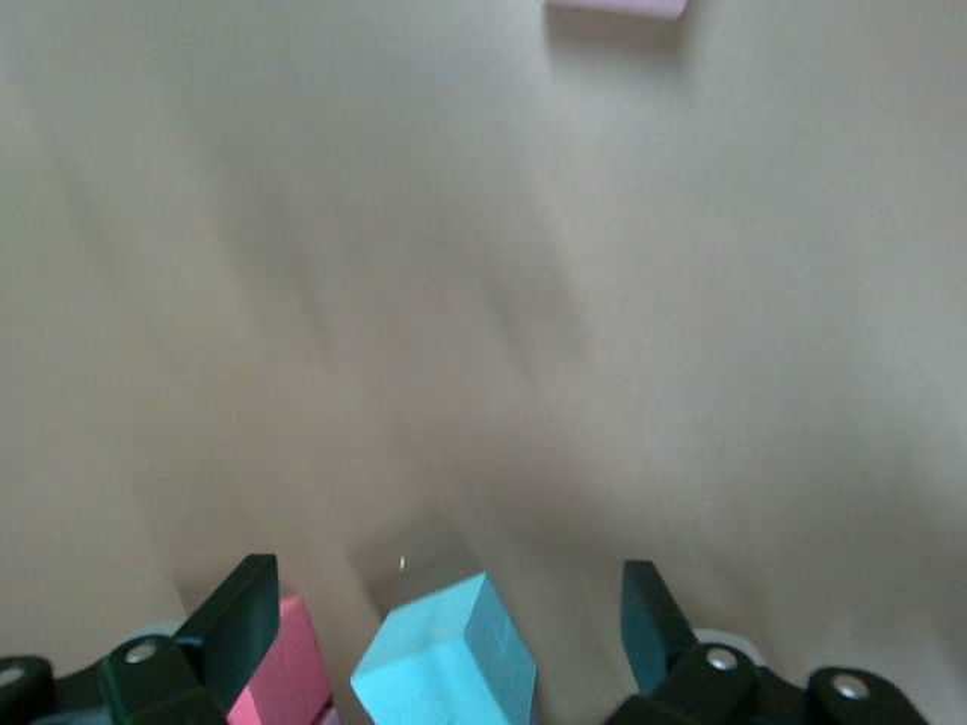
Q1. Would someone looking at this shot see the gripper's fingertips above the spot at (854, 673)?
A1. Yes.

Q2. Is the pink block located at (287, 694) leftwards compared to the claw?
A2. Yes.

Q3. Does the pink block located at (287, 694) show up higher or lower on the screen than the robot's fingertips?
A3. Lower.

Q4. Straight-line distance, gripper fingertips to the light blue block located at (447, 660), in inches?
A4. 4.3 in.

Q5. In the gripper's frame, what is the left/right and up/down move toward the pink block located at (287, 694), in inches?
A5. Left by 3.6 in, down by 4.5 in.

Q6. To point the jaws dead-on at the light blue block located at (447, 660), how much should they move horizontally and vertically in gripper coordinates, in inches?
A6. Left by 0.3 in, down by 2.8 in.

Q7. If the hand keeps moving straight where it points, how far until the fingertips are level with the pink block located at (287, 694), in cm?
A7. 12.1 cm.

